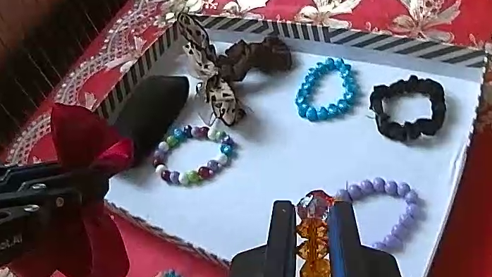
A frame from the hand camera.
[request] Suppose the planner flips the frame vertically. Which side, right or left, holds the black scrunchie?
[reply] right
[request] If the left and right halves of the photo were swapped, would the black scrunchie end up in the right half?
[reply] no
[request] If the photo were read like a map with north at the top, which of the dark red bow or the black scrunchie would be further south?
[reply] the dark red bow
[request] Starting at the camera, which would the arm touch after the longer straight move, the dark red bow or the black scrunchie?
[reply] the black scrunchie
[request] Turning the photo upside down by flipping it top to bottom, on which side would the dark red bow appear, left or right?
[reply] left
[request] To tow the dark red bow toward the nearer side edge of the picture, do you pull it left?
[reply] yes
